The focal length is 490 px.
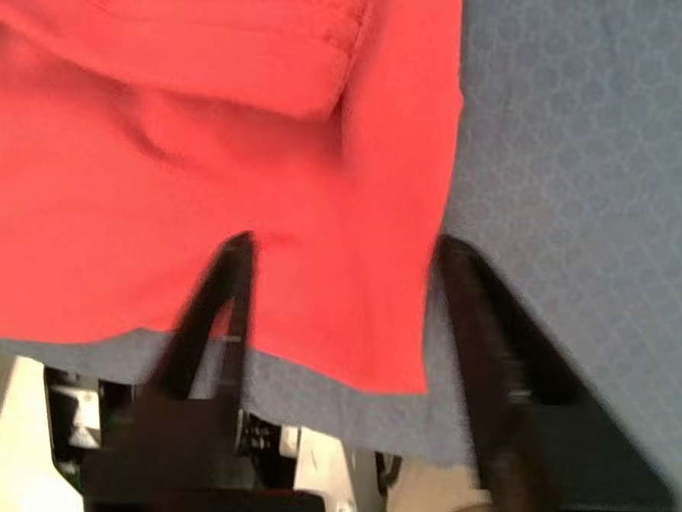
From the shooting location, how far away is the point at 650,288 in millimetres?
148

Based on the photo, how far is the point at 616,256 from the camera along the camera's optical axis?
0.484 feet

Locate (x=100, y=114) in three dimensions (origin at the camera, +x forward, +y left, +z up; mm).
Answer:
(115, 59, 34)

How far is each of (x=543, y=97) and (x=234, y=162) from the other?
85 millimetres

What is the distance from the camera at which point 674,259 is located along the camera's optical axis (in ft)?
0.48

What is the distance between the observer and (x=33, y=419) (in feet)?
2.02

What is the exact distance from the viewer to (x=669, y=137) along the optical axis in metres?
0.14

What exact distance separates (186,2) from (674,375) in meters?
0.17

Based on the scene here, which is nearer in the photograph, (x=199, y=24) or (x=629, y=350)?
(x=199, y=24)

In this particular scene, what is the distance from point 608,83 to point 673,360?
0.08 m

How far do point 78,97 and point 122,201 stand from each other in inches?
1.09

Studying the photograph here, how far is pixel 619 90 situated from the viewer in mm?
134

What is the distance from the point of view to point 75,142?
119 mm

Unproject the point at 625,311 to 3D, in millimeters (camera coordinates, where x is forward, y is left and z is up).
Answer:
(152, -85, -16)

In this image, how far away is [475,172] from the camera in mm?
144

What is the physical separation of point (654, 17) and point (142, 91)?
129 mm

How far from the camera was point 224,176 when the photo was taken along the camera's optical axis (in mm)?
121

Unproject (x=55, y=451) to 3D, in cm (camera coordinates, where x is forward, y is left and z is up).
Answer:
(63.3, 38.5, -26.4)
